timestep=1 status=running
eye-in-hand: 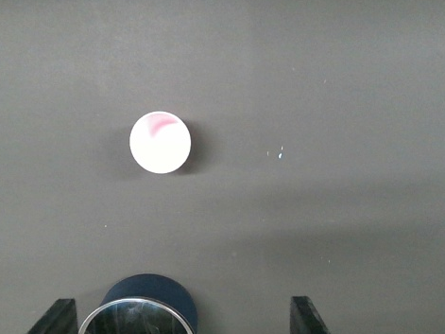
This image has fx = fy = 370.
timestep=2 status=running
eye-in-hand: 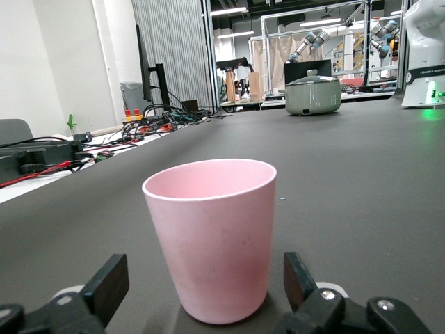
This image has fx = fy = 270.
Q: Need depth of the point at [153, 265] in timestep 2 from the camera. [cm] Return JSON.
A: {"value_cm": 21.5}
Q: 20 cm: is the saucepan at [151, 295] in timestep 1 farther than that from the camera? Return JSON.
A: {"value": true}
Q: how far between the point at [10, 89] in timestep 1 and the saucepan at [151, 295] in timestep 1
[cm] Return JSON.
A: {"value_cm": 35.8}
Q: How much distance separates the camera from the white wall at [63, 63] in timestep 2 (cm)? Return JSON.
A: {"value_cm": 264.9}
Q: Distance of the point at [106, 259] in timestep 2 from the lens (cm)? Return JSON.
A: {"value_cm": 23.1}
